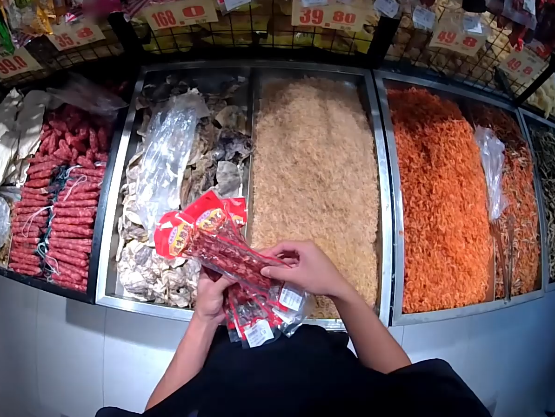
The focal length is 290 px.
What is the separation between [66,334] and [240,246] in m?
1.847

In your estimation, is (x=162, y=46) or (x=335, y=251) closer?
(x=335, y=251)

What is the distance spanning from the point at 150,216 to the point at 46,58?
85.9cm

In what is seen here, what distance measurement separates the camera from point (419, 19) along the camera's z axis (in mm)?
464

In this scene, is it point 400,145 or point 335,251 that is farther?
point 400,145

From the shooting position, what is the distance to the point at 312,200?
690mm

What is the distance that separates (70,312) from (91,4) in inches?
72.73

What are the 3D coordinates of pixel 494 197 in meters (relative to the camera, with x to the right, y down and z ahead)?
(0.744, -0.028, 0.757)

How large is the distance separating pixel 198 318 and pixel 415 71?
1.065 m

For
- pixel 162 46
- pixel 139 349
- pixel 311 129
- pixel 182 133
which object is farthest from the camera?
pixel 139 349

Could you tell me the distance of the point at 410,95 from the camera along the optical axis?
2.835ft

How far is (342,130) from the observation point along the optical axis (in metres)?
0.692

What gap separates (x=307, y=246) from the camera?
1.485 feet

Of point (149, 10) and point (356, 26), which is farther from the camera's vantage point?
point (356, 26)

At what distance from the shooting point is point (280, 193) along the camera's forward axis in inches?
28.63

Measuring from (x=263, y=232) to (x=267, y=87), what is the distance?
0.475m

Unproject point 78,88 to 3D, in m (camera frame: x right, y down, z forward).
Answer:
(-0.689, -0.435, 0.766)

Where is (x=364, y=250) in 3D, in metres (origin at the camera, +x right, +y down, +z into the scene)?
(0.238, 0.114, 0.751)

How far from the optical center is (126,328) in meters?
1.491

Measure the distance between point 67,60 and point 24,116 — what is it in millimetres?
299

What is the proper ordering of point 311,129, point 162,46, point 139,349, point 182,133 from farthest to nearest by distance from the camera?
point 139,349 > point 162,46 > point 311,129 > point 182,133

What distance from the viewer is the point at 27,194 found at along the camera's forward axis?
2.243 feet

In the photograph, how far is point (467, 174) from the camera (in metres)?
0.736
